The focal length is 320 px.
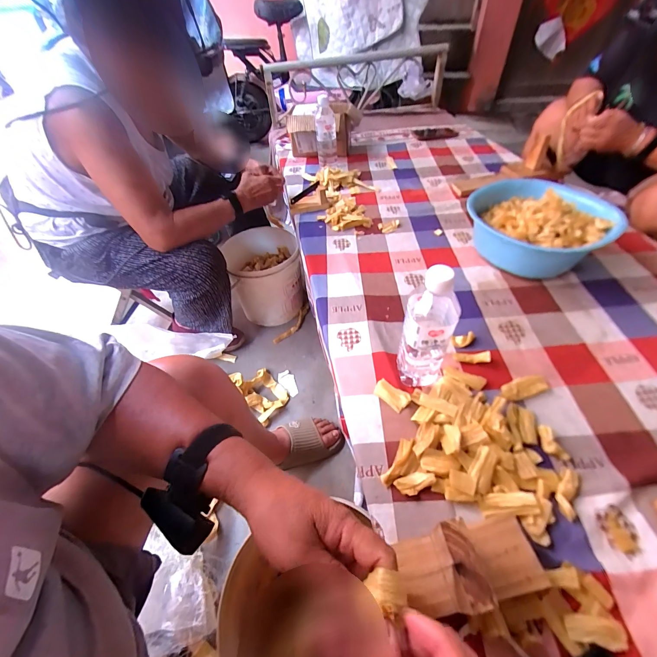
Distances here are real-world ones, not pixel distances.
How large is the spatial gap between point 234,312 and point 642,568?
3.775ft

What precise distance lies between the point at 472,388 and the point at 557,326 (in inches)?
8.53

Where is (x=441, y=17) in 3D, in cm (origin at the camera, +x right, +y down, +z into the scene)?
(52.4, -143.8, 147.0)

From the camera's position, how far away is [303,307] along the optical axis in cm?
111.9

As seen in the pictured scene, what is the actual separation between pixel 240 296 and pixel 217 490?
818 millimetres

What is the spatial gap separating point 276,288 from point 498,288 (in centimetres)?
62.6

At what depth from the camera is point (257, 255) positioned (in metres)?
1.129

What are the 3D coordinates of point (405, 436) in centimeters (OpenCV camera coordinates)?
(10.9, 15.4, 45.2)

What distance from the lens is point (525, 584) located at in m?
0.315

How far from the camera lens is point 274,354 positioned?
1.030 meters

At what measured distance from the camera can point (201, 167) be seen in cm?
103.3

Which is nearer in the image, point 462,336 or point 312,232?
point 462,336

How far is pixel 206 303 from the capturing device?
2.778 ft

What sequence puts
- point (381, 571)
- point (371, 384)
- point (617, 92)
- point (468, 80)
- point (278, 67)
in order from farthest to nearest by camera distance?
point (468, 80), point (278, 67), point (617, 92), point (371, 384), point (381, 571)

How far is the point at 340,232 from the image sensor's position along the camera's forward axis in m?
0.808

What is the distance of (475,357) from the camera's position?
0.527 m

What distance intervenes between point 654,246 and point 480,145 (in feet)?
1.967

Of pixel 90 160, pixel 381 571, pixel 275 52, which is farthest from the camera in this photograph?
pixel 275 52

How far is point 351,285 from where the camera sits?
66.9 centimetres

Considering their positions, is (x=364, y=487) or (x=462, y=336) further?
(x=462, y=336)

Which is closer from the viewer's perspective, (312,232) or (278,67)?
(312,232)

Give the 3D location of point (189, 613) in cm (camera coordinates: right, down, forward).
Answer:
(-24.7, 50.9, 56.6)

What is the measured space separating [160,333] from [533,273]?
992 mm
